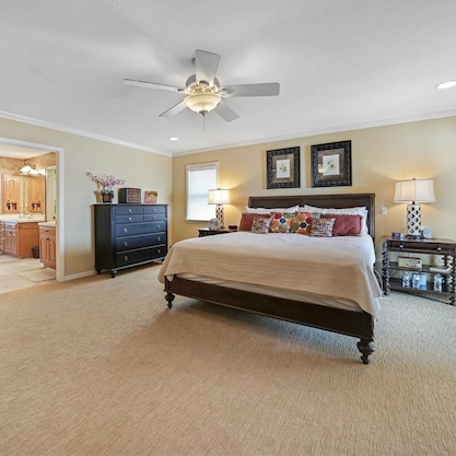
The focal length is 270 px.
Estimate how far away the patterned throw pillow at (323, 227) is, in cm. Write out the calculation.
Edge pixels: (310, 227), (333, 227)
Real size ≈ 31.9 cm
Size in pixels = 333 − 310 = 23 px
Depth = focal length × real size / size in pixels = 270 × 31.9 / 23 = 374.5 cm
